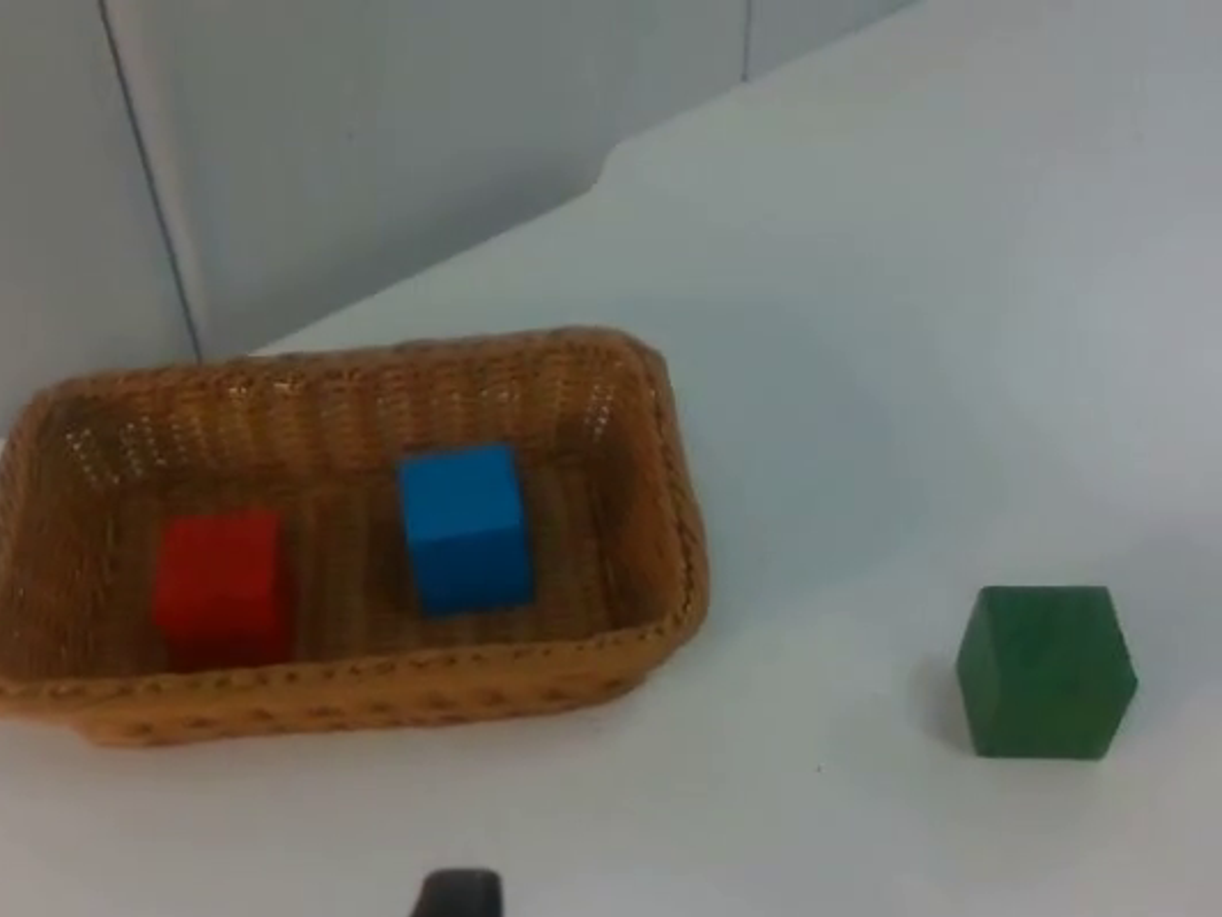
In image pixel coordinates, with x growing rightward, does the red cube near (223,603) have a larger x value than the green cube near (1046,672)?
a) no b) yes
a)
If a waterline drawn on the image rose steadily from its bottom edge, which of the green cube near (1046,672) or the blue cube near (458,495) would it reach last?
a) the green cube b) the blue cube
b)
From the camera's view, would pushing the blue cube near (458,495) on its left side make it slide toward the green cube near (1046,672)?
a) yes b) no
a)
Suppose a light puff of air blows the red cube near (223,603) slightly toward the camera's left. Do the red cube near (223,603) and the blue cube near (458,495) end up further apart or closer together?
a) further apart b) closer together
a)
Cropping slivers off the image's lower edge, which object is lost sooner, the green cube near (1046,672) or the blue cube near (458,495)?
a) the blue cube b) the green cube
b)
